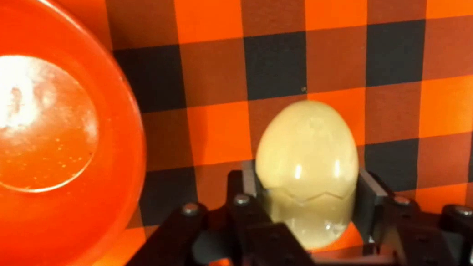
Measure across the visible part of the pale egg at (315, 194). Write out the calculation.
Real size ~ 6.7 cm
Opposite edges: (290, 104), (330, 244)
Size in pixels = sqrt((330 - 290)**2 + (244 - 104)**2) = 146 px
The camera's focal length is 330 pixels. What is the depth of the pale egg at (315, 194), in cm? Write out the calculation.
Depth = focal length * real size / size in pixels = 330 * 6.7 / 146 = 15.1 cm
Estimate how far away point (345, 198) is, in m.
0.15
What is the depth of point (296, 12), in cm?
20.9
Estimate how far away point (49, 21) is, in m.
0.16
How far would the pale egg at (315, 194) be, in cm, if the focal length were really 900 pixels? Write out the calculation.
Depth = focal length * real size / size in pixels = 900 * 6.7 / 146 = 41.3 cm
